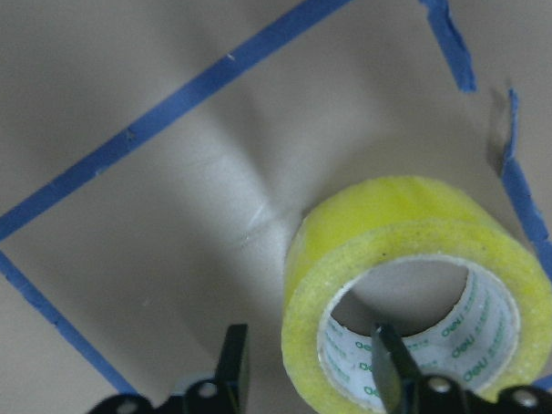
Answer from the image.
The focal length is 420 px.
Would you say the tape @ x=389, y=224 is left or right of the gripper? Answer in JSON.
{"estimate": "right"}
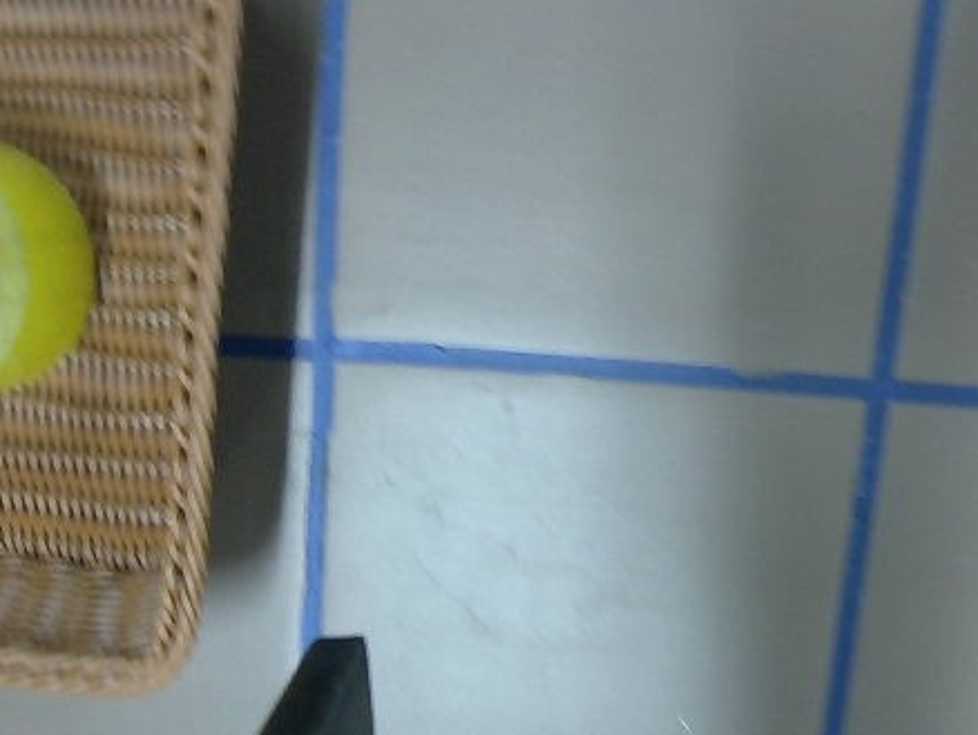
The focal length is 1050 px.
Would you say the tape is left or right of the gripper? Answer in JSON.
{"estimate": "left"}
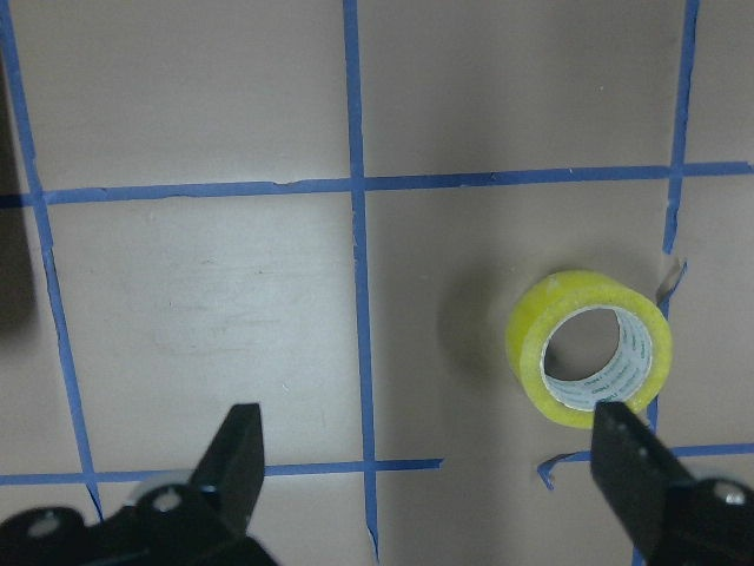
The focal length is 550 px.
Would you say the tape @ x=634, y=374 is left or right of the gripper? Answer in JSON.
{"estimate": "right"}
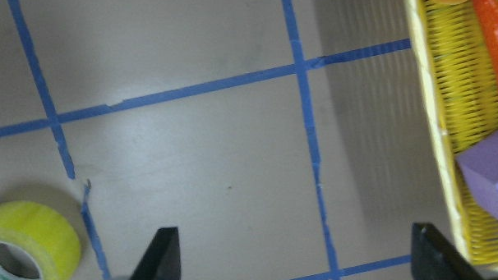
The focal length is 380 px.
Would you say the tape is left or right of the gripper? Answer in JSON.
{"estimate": "left"}
